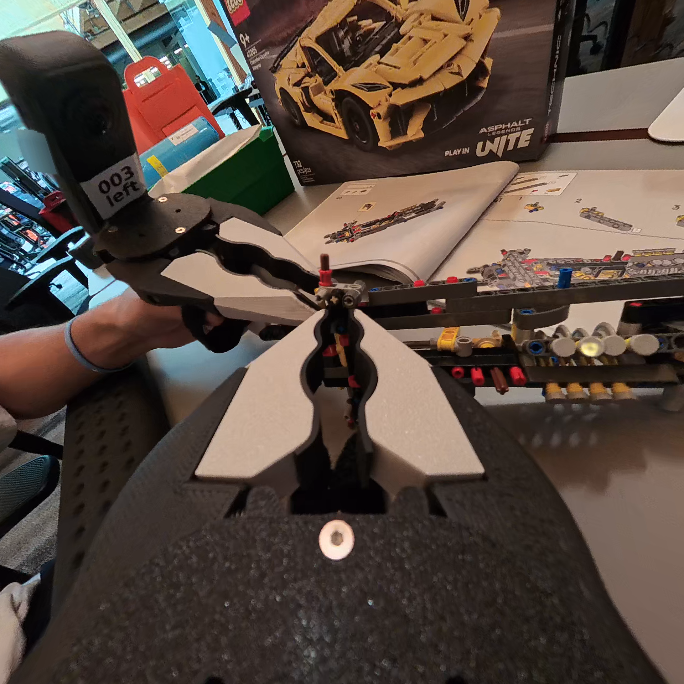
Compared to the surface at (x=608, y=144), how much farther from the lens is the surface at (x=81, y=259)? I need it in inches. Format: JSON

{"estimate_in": 17.2}

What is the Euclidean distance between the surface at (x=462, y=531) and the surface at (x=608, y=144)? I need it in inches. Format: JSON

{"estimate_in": 15.9}

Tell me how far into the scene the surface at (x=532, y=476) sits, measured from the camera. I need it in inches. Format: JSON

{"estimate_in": 2.5}

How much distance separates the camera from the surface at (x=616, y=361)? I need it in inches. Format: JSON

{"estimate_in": 4.9}

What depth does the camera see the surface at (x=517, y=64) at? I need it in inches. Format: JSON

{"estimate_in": 10.4}

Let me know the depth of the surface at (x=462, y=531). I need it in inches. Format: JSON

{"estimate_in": 2.0}

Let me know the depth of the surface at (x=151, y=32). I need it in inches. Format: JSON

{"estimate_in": 175.7}

